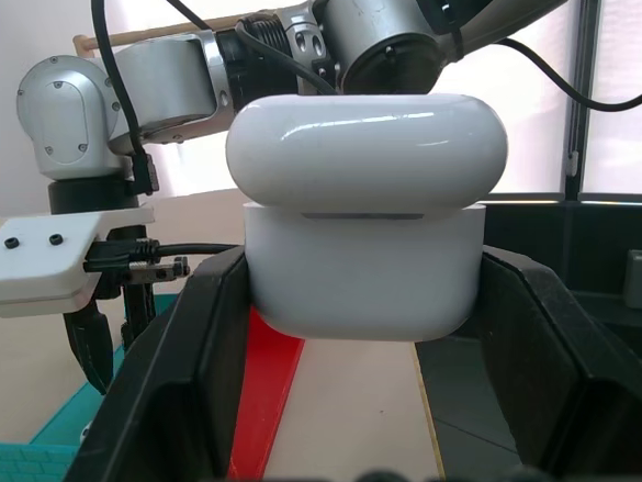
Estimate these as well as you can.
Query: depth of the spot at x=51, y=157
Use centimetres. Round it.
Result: 23 centimetres
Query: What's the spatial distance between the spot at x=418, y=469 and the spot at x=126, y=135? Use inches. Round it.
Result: 9 inches
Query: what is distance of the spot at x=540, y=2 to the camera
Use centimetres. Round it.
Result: 26 centimetres
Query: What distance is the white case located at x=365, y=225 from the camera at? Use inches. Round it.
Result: 3 inches
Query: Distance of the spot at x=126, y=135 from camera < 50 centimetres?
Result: Yes
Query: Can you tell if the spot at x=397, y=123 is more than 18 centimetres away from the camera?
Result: No
